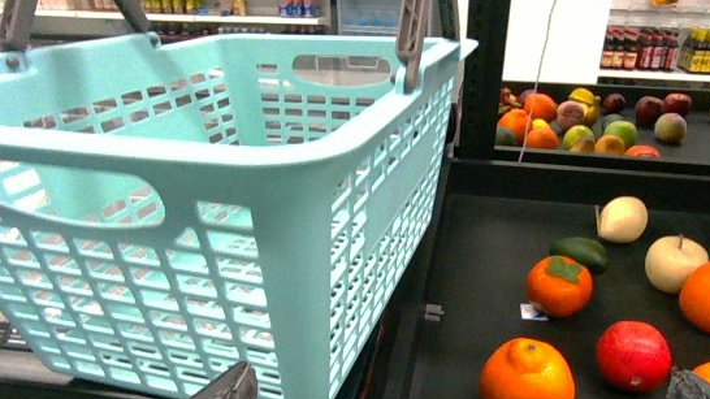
Question: The teal basket at pixel 217,198 is fixed in place. Closer to the camera or farther from it: which way does the orange at pixel 527,385 have to go to reach it?
A) farther B) closer
Answer: B

Question: Suppose the gripper slides to the right. Is it moving toward the orange at pixel 527,385?
A) Yes B) No
Answer: A

Question: For the orange at pixel 527,385 to reach the teal basket at pixel 217,198, which vertical direction in the image does it need to move?
A) up B) down
Answer: A

Question: Is the teal basket at pixel 217,198 right or left of the gripper's fingertips from this viewpoint?
A) right B) left
Answer: B

